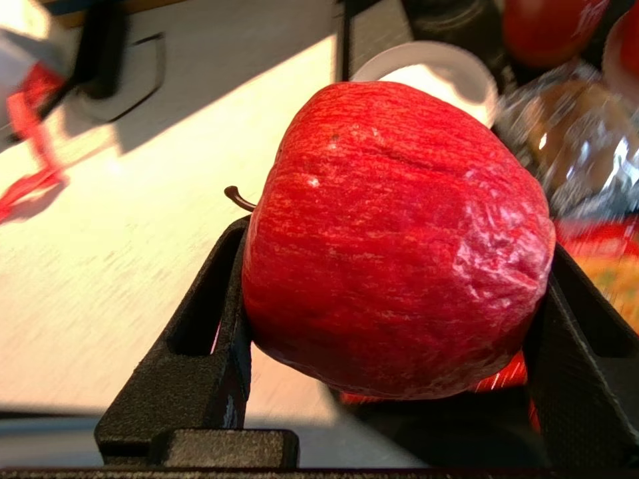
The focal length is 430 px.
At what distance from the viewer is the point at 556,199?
23.8 centimetres

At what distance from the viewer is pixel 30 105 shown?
0.424m

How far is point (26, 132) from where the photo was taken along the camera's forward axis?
1.346ft

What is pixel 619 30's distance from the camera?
0.890 ft

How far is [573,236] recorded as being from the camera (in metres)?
0.227

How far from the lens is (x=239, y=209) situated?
34.2 centimetres

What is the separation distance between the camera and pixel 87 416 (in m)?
0.313
